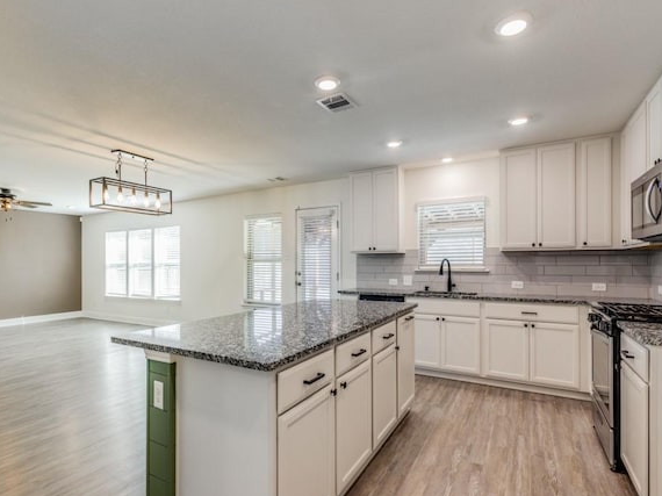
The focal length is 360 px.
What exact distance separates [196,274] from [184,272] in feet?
1.20

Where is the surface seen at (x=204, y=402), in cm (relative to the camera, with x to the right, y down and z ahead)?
(-57, 70, 163)

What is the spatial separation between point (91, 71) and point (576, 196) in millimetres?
4307

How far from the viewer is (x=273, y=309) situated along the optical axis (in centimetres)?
301

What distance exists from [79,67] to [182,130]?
1.13 meters

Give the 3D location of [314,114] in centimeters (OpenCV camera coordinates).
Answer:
(-14, -113, 305)

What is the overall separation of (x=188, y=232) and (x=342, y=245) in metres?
3.50

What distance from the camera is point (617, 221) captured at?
3.53m

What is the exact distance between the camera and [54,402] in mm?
3430

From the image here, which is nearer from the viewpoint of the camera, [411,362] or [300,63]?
[300,63]

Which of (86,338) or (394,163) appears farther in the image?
(86,338)

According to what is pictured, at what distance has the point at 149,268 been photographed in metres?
7.84

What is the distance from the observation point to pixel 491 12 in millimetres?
1788

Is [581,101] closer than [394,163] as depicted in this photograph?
Yes

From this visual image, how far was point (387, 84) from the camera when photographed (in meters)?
2.53

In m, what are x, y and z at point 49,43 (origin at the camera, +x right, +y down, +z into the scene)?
(-1.57, -1.14, 2.02)

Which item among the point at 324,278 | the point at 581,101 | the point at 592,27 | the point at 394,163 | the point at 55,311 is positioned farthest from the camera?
the point at 55,311

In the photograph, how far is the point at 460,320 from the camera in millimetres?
3966

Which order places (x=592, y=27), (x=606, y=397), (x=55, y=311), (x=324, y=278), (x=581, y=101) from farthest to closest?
(x=55, y=311) → (x=324, y=278) → (x=581, y=101) → (x=606, y=397) → (x=592, y=27)

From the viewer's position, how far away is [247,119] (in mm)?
3129

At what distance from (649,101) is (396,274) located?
308cm

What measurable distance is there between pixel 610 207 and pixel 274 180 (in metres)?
4.16

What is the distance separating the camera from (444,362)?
13.3 feet
